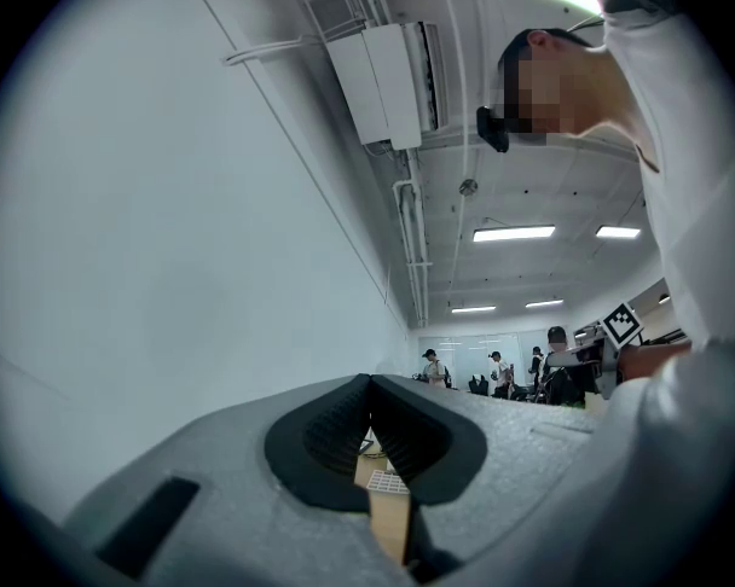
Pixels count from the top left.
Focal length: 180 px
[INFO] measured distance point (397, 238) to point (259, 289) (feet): 10.7
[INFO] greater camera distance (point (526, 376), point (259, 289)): point (526, 376)
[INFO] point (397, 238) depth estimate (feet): 11.5
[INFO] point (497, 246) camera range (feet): 10.9
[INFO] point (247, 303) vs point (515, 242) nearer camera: point (247, 303)
